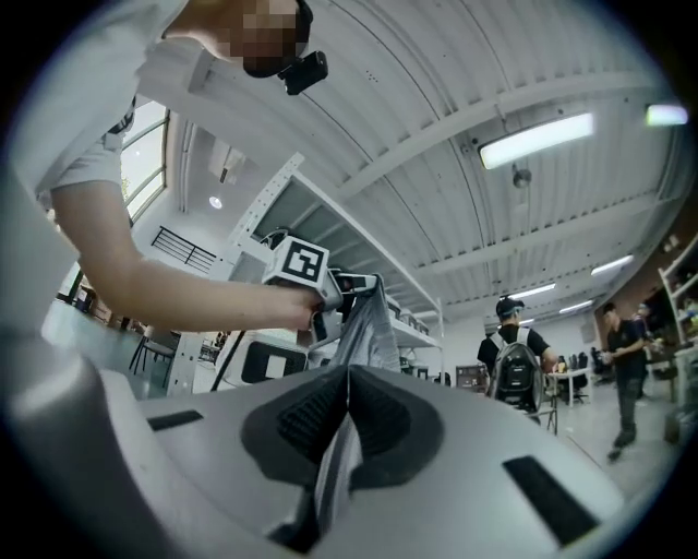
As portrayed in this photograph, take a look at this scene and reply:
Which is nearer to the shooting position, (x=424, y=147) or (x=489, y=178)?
(x=424, y=147)

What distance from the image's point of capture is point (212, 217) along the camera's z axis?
4.831 meters

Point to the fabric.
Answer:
[369,329]

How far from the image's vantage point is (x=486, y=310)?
12.738 ft

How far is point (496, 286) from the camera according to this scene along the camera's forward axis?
3015mm

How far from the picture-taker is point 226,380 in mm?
425

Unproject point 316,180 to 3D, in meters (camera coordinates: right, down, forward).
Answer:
(-0.346, -1.005, 1.527)

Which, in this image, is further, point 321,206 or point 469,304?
point 469,304

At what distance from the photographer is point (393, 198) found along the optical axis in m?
1.816

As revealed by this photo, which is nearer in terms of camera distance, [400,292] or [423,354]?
[400,292]

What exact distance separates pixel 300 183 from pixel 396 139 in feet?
3.989

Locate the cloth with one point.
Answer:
(339, 460)

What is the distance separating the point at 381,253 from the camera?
103.2 cm

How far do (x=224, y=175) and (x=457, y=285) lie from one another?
663.9cm

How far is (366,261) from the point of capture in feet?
3.804

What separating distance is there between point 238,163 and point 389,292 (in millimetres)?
4837

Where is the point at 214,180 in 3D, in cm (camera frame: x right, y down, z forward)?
(-408.2, -293.8, 366.2)

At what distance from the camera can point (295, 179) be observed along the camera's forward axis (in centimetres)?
63.6

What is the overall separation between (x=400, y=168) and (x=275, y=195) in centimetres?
150.0
